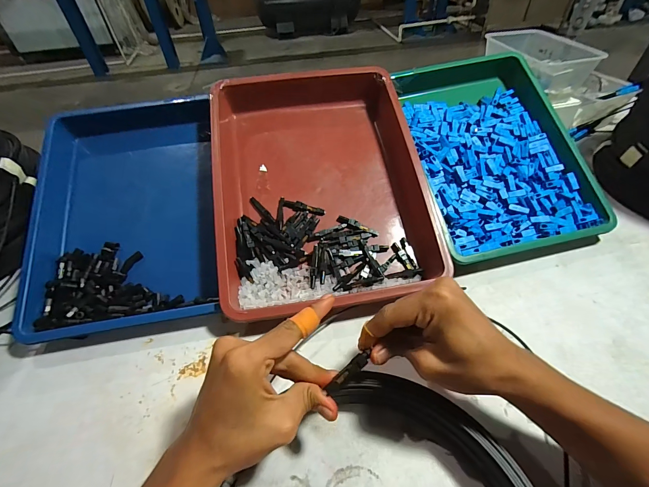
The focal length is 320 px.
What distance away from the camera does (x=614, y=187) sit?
1.628 feet

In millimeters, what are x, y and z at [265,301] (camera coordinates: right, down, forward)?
(-70, 69, 374)

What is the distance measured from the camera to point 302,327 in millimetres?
236

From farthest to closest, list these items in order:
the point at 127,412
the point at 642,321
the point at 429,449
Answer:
the point at 642,321 → the point at 127,412 → the point at 429,449

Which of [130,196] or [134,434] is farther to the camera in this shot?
[130,196]

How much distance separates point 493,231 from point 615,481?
27.4cm

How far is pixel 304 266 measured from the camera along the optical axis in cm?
40.7

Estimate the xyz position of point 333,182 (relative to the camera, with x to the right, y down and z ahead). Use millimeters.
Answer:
(12, -88, 455)

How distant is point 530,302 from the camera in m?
0.376

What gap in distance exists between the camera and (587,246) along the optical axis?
43.3cm

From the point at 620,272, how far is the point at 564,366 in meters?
0.175

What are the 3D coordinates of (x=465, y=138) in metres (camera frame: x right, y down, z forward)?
(0.212, -0.158, 0.472)

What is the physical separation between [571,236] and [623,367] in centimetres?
16.4

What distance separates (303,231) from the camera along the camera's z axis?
0.422m

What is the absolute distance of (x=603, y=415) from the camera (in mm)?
211

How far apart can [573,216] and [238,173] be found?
1.530 feet

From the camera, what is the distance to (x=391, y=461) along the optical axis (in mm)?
272

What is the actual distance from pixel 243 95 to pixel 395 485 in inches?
28.94

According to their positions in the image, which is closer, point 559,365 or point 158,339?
point 559,365

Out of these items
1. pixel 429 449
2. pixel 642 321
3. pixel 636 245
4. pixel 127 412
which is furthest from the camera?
pixel 636 245

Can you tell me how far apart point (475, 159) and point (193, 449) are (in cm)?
46.9

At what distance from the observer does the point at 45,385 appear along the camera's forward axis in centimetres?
33.4

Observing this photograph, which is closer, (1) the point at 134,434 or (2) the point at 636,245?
(1) the point at 134,434
